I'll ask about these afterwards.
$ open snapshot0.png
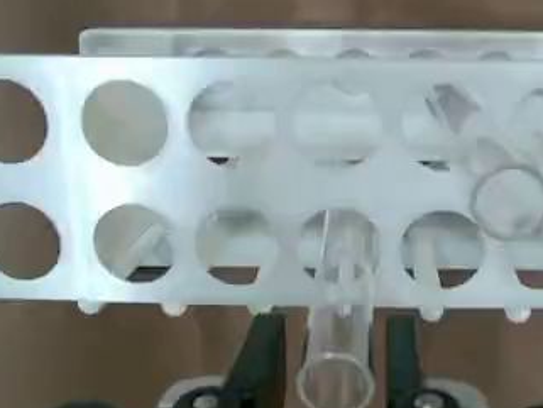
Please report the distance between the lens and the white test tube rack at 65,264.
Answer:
19.6 centimeters
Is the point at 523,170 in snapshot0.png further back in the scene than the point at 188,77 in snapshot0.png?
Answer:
No
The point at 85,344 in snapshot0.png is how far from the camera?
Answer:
32.2 centimeters
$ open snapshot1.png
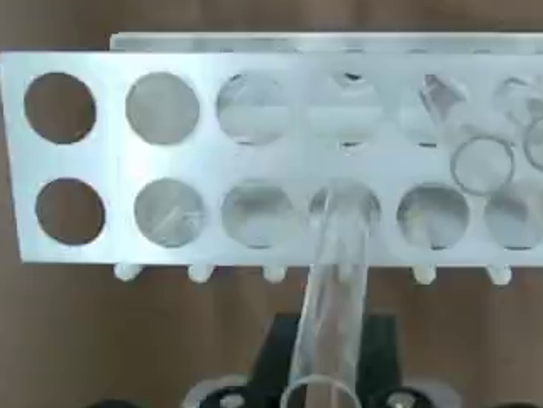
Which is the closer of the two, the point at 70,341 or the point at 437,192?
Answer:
The point at 437,192
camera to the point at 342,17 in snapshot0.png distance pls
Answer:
25.3 centimeters
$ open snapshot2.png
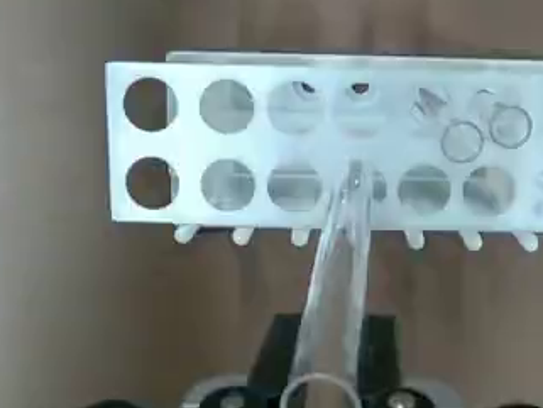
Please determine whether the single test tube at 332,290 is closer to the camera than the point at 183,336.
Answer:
Yes
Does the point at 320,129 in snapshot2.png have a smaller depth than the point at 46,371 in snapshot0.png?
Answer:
Yes
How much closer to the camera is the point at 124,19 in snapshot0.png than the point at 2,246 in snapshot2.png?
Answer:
14.9 centimeters
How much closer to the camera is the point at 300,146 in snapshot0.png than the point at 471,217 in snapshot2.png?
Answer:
10.5 centimeters
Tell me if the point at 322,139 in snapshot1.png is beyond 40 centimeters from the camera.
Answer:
No
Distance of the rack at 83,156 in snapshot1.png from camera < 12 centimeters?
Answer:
No
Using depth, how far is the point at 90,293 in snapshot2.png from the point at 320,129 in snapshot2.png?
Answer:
20.9 centimeters
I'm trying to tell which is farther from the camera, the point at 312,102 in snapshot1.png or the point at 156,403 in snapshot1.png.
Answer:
The point at 156,403 in snapshot1.png
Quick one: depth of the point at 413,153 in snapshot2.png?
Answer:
27.3 centimeters
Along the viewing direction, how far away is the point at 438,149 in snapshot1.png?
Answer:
19.7 centimeters
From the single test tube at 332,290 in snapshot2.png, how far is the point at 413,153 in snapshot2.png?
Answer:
12.8 centimeters
